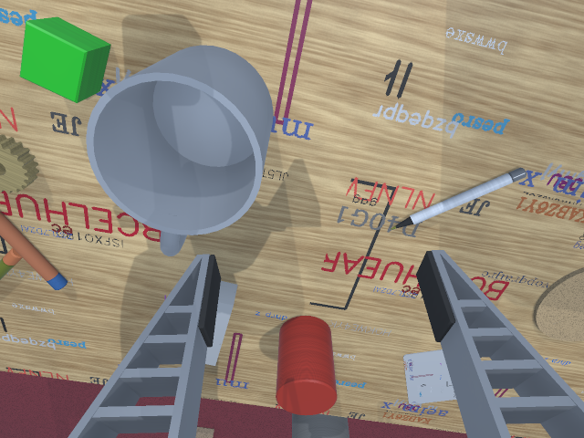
foreground pick, the block located at x=63, y=58 vs the pen located at x=464, y=197 ... the block
point-to-point distance the pen located at x=464, y=197–the cylinder located at x=306, y=367 ... 16.9 centimetres
the cylinder located at x=306, y=367 observed depth ... 27.6 centimetres
camera distance difference the spot at pixel x=157, y=302 vs the mug located at x=183, y=142 ... 8.4 centimetres
